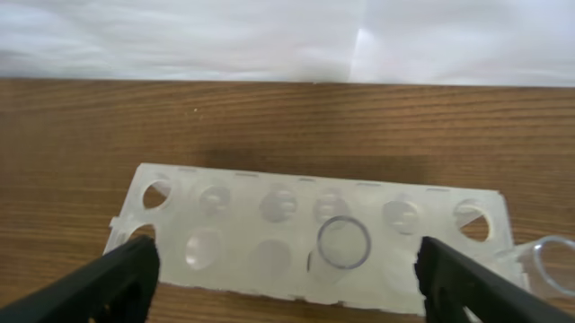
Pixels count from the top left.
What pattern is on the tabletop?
The brown tabletop has a streaky wood-grain pattern.
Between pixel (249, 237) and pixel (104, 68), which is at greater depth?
pixel (104, 68)
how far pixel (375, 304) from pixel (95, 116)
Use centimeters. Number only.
31
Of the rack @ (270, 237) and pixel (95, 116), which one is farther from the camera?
pixel (95, 116)
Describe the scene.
A whitish rack with two rows of round holes lies on a brown wooden surface. A clear, round-rimmed container stands in one of the holes, and another is at the right edge of the view. Dark gripper fingers reach in from the bottom, and a plain white surface runs along the top.
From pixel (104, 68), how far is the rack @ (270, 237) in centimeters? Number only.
28
